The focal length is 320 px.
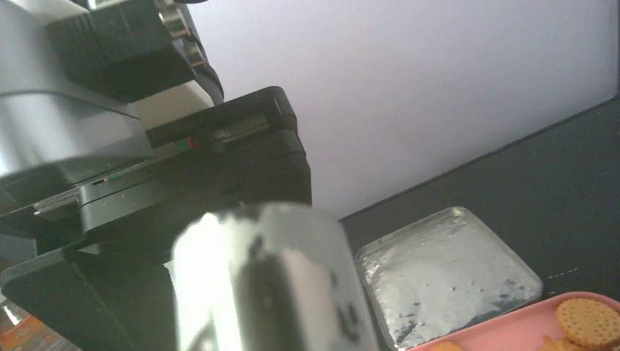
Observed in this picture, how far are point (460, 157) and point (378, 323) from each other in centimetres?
40.6

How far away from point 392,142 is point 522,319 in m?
0.374

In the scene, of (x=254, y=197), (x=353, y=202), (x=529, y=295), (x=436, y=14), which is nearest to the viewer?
(x=254, y=197)

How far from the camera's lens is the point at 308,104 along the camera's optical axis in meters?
0.584

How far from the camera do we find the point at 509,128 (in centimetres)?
63.0

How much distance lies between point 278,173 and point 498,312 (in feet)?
1.214

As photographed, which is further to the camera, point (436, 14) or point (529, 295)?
point (436, 14)

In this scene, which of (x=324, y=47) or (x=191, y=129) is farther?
(x=324, y=47)

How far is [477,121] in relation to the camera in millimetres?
620

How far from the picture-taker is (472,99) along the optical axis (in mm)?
600

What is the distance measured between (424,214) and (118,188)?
512 mm

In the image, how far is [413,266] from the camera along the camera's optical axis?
44.8cm

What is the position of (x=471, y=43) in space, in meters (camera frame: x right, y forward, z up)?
(0.292, 0.556, 0.235)

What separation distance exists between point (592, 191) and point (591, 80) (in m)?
0.319

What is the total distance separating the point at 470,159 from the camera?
0.653m

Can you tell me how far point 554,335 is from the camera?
303 mm

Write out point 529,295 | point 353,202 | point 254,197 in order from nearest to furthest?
point 254,197, point 529,295, point 353,202

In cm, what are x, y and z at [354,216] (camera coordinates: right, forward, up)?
(9.3, 60.9, -7.8)

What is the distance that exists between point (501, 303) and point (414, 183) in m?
0.343

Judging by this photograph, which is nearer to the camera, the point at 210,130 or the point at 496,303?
the point at 210,130

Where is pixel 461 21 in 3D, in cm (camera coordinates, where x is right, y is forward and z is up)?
(26.7, 53.9, 26.6)

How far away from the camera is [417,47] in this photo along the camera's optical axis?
55.2cm

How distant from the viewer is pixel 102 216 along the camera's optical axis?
80 millimetres
